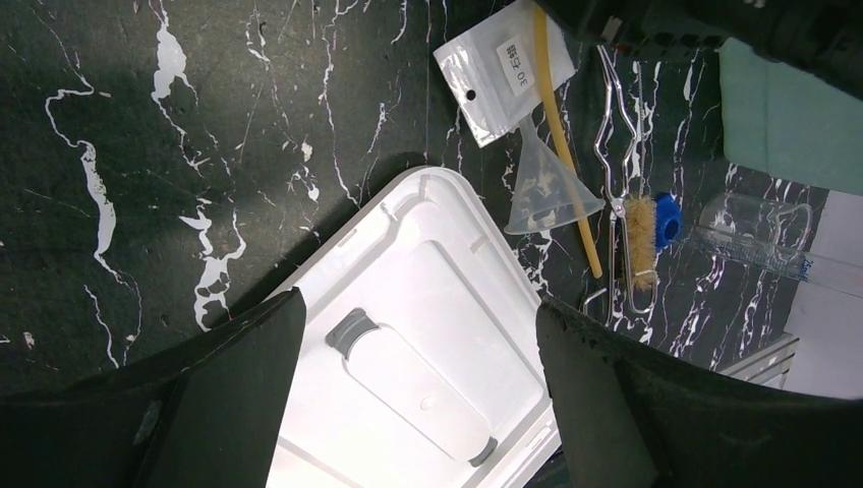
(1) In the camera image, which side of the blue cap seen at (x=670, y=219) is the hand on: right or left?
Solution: Left.
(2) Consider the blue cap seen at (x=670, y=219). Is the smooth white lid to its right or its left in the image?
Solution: Left.
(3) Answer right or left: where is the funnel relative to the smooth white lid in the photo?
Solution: Right.
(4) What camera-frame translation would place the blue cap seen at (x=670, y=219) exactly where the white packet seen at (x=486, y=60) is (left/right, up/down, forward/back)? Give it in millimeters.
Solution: Left: 177 mm, up: 78 mm, back: 134 mm.
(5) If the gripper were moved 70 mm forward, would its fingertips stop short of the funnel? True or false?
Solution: True.
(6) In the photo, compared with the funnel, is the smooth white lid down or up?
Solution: Down.
